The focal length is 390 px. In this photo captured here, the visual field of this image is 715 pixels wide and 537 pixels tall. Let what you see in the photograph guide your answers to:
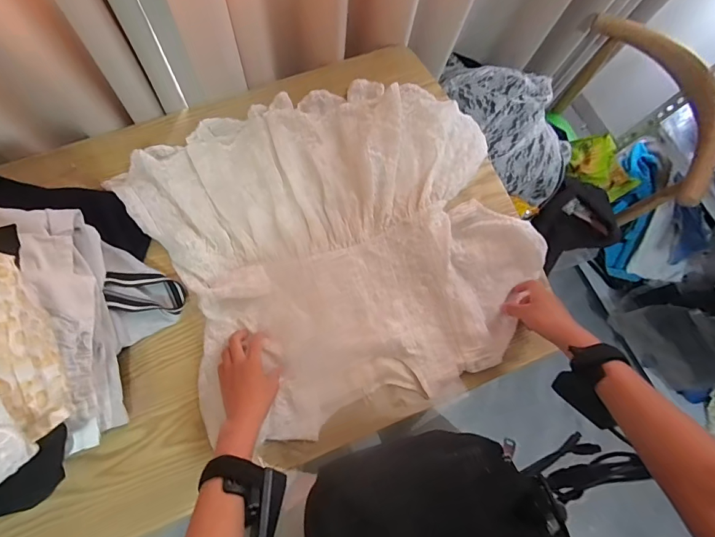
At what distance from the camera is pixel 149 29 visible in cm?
49.5

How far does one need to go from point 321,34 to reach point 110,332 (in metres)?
0.57

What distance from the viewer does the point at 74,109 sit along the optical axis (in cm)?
58.5

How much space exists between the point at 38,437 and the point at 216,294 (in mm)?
250

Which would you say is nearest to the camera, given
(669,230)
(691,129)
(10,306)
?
(10,306)

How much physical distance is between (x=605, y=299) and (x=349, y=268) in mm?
1101

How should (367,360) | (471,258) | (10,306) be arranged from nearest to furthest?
(10,306), (367,360), (471,258)

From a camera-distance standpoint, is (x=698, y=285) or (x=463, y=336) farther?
(x=698, y=285)

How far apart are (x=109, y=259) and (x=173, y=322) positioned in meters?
0.12

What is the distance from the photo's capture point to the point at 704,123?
830 mm

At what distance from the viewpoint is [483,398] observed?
48.91 inches

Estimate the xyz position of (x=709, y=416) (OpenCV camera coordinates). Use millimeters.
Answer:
(1010, 429, 1229)

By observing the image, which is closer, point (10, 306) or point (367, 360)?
point (10, 306)

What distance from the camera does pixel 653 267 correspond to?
4.010ft

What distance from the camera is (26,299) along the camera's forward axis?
32.6cm

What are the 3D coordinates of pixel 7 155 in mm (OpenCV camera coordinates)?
(-577, -186, 594)

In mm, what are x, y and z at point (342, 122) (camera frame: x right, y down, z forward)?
(-27, -245, 657)

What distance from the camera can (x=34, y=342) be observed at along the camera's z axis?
0.32 meters

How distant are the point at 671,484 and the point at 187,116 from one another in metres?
0.77

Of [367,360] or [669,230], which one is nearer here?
[367,360]

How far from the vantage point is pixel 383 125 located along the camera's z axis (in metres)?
0.63

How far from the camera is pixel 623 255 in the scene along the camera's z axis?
1.22 metres

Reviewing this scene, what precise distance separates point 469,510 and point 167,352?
0.42m
